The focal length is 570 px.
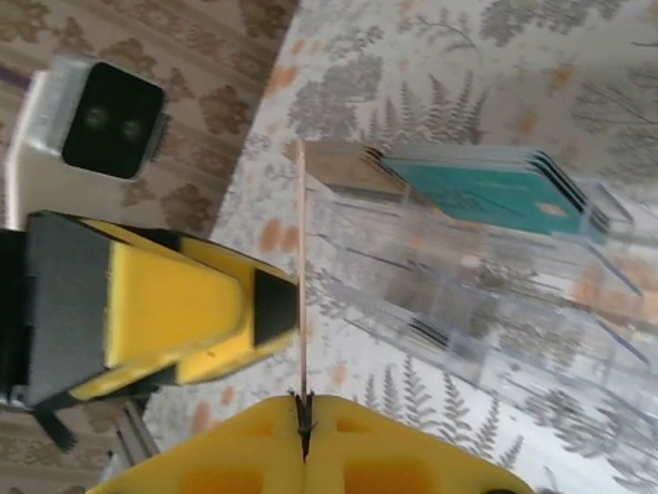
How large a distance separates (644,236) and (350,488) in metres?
0.27

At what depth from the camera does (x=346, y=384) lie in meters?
0.43

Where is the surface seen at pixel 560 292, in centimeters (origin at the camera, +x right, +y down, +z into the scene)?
(12.5, 2.4, 31.8)

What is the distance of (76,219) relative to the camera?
0.589 ft

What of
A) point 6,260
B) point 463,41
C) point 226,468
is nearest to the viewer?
point 226,468

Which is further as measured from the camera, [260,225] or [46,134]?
[260,225]

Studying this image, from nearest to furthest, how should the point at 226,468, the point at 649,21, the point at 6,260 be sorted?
the point at 226,468 < the point at 6,260 < the point at 649,21

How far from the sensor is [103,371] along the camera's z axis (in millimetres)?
159

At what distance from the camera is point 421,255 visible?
1.339 feet

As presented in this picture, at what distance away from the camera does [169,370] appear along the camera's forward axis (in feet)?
0.70

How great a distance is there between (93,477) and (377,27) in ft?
2.18

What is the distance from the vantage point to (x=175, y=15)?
0.69 metres

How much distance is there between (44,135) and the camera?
20.4 cm

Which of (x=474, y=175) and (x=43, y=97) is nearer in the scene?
(x=43, y=97)

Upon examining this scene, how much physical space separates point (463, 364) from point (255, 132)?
43.3cm

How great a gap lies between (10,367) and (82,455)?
64.7 cm

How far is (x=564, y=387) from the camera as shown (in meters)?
0.30

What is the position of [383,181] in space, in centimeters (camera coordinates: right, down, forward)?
(2.8, -3.5, 30.1)

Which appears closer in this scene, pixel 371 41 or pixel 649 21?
pixel 649 21

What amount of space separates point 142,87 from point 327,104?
37.0cm

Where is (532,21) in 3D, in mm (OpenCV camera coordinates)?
(139, -154, 387)

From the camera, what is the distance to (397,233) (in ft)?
1.43

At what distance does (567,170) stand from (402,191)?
10.6 cm
